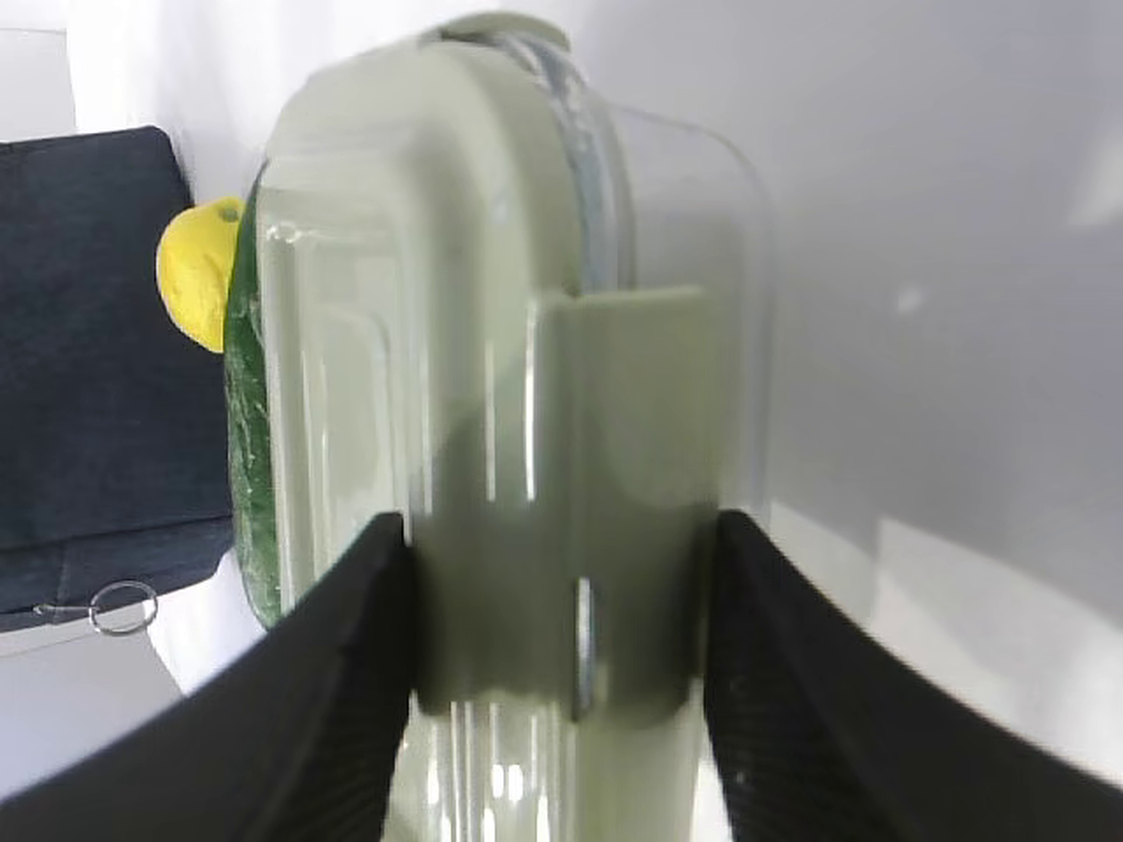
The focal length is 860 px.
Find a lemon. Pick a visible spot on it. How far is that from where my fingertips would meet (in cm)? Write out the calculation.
Where the fingertips would meet: at (557, 569), depth ≈ 12.1 cm
Lemon: at (197, 244), depth ≈ 32.0 cm
Forward = object depth - fingertip depth = 32.0 - 12.1 = 19.9 cm
Right of the fingertips ≈ -13.5 cm
Down from the fingertips ≈ -7.9 cm
Straight-line distance = √(forward² + right² + down²) = √(19.9² + (-13.5)² + (-7.9)²) = 25.3 cm
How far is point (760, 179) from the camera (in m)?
0.137
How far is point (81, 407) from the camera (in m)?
0.393
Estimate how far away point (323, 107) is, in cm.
13.0
